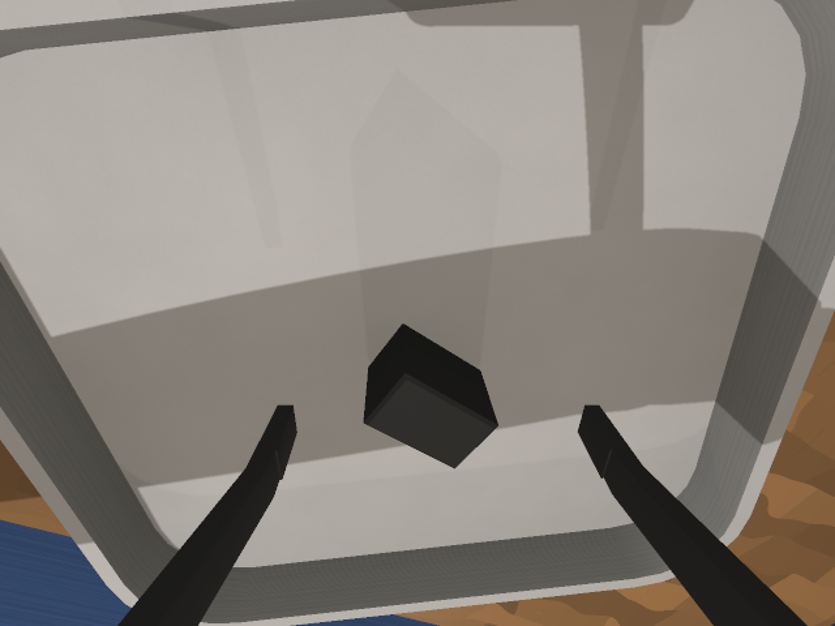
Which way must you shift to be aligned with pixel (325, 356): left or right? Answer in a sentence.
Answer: In the photo, pixel (325, 356) is found to the left of the gripper.
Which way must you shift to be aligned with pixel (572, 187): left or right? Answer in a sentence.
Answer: In the photo, pixel (572, 187) is found to the right of the gripper.
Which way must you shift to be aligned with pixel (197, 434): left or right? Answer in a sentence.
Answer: In the photo, pixel (197, 434) is found to the left of the gripper.
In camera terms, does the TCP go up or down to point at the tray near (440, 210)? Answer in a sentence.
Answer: Seen from the hand camera, aiming at the tray calls for a shift up.
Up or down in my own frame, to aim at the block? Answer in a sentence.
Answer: In the camera picture, the jaws need to travel toward the block by going up.
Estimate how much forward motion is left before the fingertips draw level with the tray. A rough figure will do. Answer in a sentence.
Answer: The approach depth from the fingertips to the tray is about 3 cm.
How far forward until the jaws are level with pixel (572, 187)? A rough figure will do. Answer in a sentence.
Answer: The remaining forward travel before the fingers are even with pixel (572, 187) is 3 cm.
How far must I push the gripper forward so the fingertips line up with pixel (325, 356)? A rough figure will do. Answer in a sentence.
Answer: The remaining forward travel before the fingers are even with pixel (325, 356) is 3 cm.
